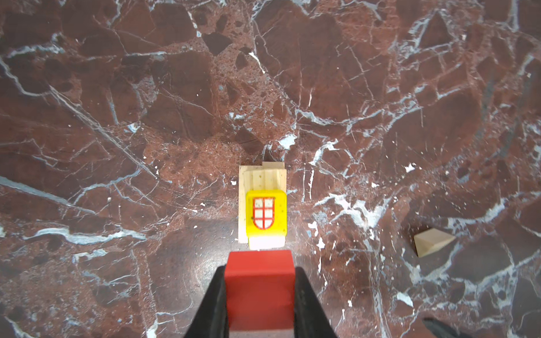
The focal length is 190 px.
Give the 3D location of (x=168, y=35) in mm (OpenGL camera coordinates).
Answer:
(-113, 138, -212)

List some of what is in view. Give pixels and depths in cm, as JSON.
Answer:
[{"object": "small wooden wedge", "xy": [433, 240], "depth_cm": 23.5}, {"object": "table", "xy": [110, 116], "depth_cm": 21.0}, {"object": "red cube", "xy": [259, 290], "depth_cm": 8.2}]

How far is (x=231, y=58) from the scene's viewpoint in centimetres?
22.0

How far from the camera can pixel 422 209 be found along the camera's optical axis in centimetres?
25.3

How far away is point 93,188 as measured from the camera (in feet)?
0.694

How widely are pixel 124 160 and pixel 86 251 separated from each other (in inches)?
4.13

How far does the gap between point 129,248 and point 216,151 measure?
5.64 inches

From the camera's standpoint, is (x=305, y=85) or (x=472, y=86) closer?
(x=305, y=85)

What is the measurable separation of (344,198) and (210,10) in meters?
0.256

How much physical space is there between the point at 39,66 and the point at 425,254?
485 mm

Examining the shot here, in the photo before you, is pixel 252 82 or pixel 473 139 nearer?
pixel 252 82

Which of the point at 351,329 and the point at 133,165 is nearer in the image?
the point at 133,165

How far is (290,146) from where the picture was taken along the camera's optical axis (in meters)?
0.232

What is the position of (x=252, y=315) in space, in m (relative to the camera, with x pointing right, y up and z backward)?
(-0.008, -0.059, -0.084)

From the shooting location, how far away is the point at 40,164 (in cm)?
20.5

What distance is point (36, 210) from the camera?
0.678 ft

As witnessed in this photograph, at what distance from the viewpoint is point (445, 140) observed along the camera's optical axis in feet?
0.826

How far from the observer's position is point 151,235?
0.723 feet
